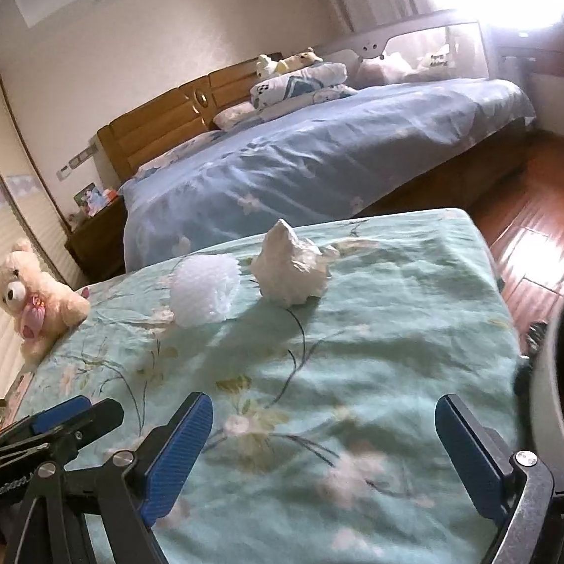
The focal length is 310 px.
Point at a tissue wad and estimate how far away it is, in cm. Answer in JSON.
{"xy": [291, 269], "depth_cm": 24.1}
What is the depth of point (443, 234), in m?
0.27
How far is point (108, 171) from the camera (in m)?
1.81
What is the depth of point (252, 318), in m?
0.28
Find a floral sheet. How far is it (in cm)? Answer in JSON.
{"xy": [324, 495], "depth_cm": 14.6}
